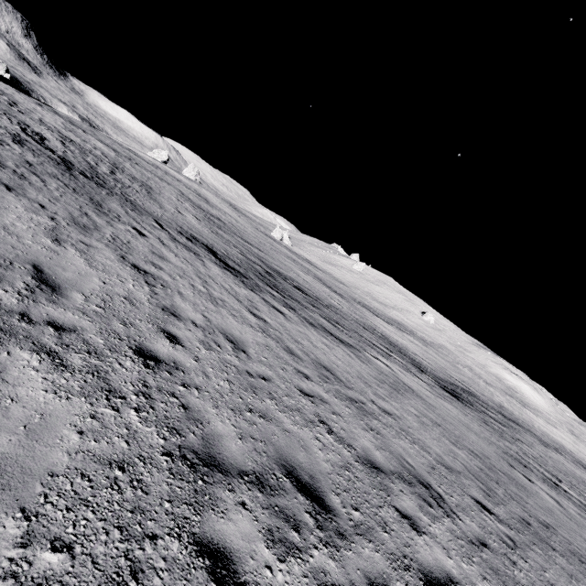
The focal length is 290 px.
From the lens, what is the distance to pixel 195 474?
3.67 meters

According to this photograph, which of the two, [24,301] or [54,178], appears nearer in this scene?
[24,301]

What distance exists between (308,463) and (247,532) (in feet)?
6.34

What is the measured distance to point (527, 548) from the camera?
7242 mm

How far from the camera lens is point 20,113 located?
18.8 metres

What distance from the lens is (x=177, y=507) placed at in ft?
10.5

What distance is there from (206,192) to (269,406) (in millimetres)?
64715

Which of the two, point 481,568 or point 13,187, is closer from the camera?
point 481,568

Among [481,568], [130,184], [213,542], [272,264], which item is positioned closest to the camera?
[213,542]

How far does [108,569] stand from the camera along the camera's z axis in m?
2.43

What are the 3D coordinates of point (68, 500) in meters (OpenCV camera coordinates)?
(-2.06, 1.90, 2.68)

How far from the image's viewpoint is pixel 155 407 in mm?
4238

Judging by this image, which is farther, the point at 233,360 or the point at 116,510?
the point at 233,360

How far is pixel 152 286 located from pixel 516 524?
1202cm

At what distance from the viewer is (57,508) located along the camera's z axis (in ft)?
8.48

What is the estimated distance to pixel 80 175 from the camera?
14.0 meters

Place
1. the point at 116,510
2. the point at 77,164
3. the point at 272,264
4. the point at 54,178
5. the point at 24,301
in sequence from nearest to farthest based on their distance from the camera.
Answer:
the point at 116,510 → the point at 24,301 → the point at 54,178 → the point at 77,164 → the point at 272,264

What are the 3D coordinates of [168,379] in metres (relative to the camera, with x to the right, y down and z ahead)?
(-2.10, 1.46, 4.96)

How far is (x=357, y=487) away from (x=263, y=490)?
2.24 m

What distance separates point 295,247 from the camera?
7600cm

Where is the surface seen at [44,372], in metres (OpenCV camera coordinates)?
(-3.13, 1.00, 3.69)

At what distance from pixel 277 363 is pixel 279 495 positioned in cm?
418

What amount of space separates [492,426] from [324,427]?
20.2 metres
